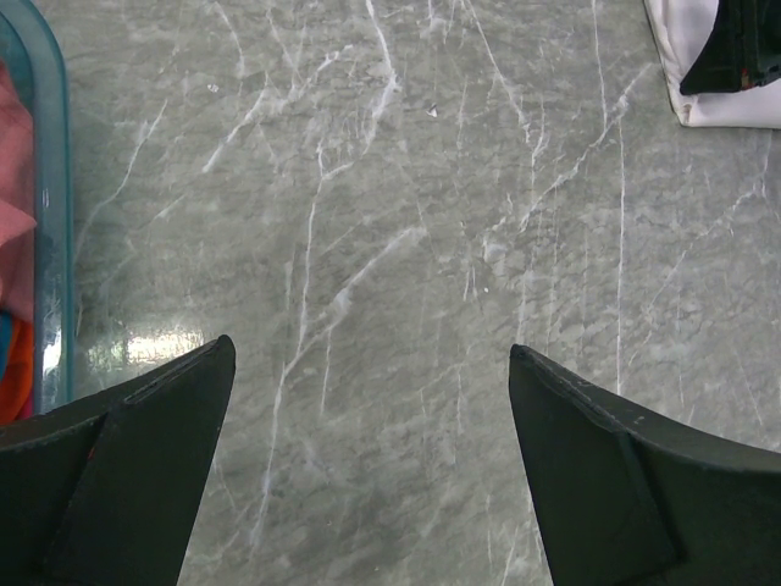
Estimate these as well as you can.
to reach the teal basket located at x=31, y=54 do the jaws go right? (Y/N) N.
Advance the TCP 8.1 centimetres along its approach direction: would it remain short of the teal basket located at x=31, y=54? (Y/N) Y.
